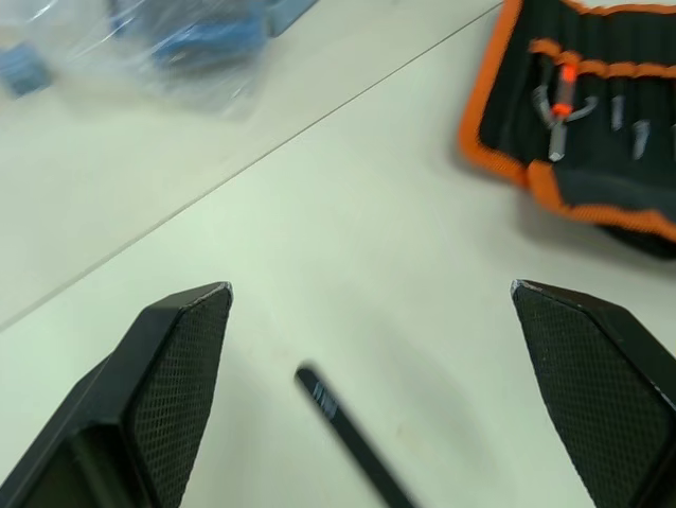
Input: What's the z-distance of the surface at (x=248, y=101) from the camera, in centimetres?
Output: Approx. 28.1 centimetres
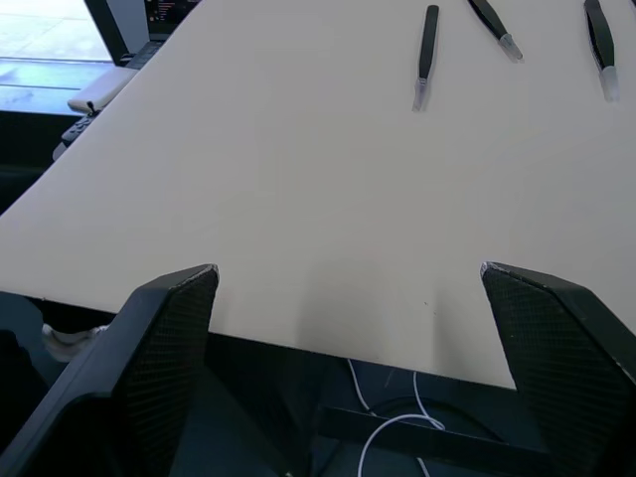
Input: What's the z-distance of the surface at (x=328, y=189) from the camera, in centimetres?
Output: Approx. 16.9 centimetres
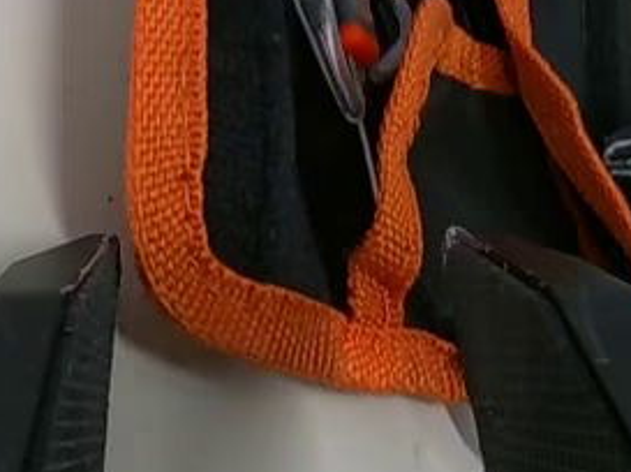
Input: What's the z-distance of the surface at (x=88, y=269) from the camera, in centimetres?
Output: Approx. 8.4 centimetres
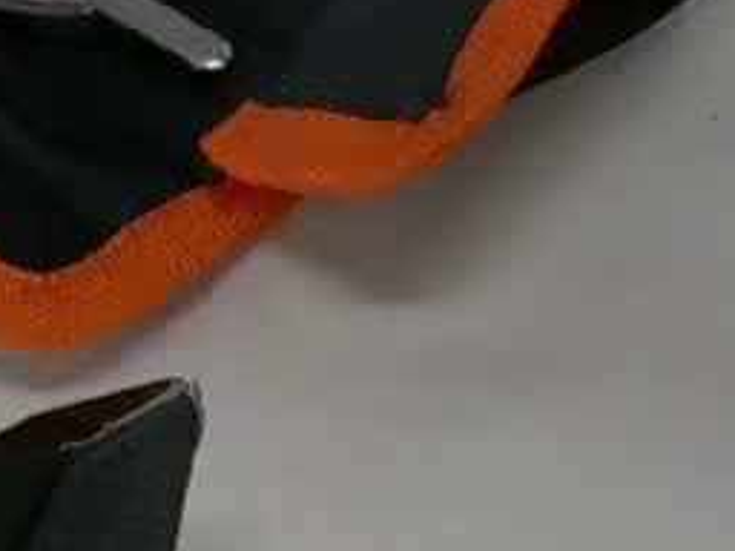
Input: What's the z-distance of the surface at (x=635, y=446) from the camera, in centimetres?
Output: Approx. 12.7 centimetres
